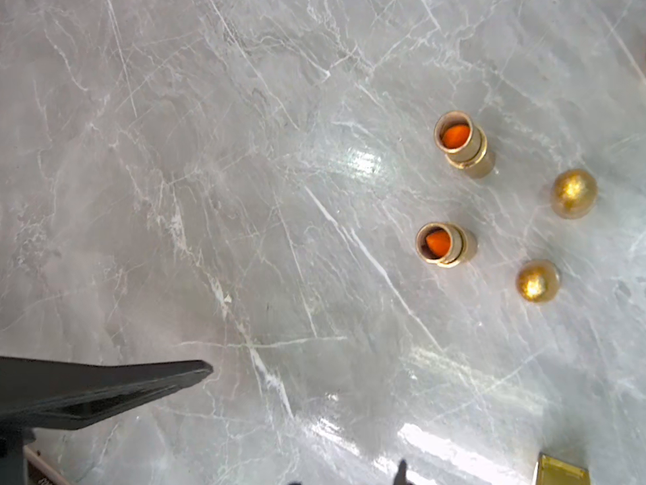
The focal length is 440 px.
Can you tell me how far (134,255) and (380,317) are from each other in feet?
0.681

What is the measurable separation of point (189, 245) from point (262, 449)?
14.2cm

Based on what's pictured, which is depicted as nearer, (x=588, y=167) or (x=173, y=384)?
(x=173, y=384)

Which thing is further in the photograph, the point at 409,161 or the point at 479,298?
the point at 409,161

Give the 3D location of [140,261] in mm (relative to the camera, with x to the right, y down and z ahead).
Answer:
(-140, 14, 353)

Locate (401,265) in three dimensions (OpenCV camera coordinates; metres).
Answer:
(0.045, 0.012, 0.250)

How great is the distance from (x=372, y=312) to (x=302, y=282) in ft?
0.164

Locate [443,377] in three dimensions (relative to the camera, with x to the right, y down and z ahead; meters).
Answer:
(0.067, 0.069, 0.237)

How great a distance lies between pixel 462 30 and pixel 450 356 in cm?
16.4

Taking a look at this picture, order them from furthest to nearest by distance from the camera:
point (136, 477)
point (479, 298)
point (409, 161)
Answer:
point (136, 477)
point (409, 161)
point (479, 298)

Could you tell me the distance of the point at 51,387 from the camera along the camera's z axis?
15.6 centimetres

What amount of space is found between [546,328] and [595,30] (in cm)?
13.6

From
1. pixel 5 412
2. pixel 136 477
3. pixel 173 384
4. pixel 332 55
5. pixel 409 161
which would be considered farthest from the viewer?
pixel 136 477

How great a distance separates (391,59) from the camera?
10.09 inches

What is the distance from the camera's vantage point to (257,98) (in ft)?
0.990

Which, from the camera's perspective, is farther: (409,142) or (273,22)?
(273,22)

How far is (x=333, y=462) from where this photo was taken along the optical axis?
268 millimetres

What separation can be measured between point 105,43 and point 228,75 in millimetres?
135

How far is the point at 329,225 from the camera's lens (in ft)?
0.897

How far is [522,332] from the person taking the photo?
218 mm

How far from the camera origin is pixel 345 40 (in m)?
0.271

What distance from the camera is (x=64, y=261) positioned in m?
0.397

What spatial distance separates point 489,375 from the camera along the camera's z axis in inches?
8.87
